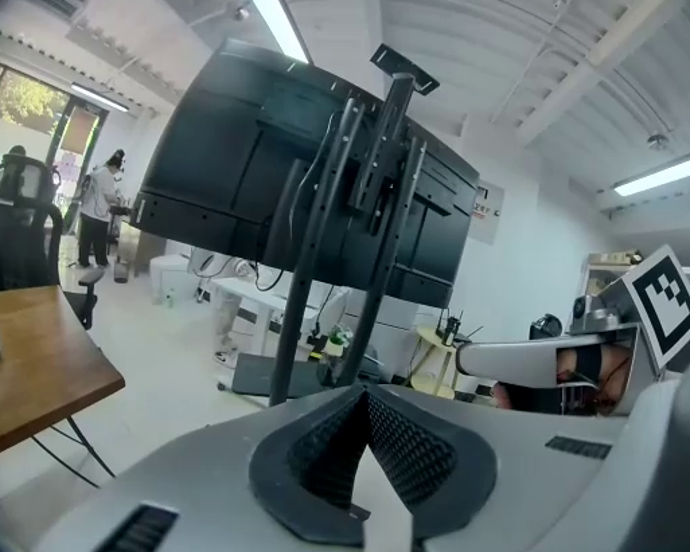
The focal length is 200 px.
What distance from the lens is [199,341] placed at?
161.6cm

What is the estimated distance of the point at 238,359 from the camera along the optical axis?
2.246 feet

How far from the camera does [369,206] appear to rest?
0.545m

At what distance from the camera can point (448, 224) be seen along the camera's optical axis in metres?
0.768

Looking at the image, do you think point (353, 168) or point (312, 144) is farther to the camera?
point (353, 168)

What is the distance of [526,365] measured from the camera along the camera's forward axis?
91mm

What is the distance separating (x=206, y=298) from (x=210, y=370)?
1.181 meters

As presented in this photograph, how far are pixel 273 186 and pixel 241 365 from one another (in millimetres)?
601

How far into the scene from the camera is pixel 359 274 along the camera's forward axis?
0.627m

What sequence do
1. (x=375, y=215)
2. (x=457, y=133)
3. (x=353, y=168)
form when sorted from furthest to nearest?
1. (x=457, y=133)
2. (x=375, y=215)
3. (x=353, y=168)

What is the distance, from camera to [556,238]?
1.556m

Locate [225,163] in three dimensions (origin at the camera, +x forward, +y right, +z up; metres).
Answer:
(0.482, -0.332, 0.307)

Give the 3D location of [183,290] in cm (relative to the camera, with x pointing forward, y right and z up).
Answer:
(200.2, -182.0, -15.7)

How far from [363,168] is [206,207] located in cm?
43.6

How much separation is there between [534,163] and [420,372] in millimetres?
2611

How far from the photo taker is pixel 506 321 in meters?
1.653

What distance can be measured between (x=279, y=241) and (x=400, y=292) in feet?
1.436

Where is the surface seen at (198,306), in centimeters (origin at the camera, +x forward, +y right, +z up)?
(217.4, -175.5, -35.8)

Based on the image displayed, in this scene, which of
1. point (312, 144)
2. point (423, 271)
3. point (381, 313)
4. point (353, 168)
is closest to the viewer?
point (312, 144)

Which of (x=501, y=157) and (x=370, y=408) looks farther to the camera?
(x=501, y=157)

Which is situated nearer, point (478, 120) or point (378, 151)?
point (378, 151)

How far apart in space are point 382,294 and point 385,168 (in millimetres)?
368

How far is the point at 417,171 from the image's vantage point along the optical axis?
20.68 inches
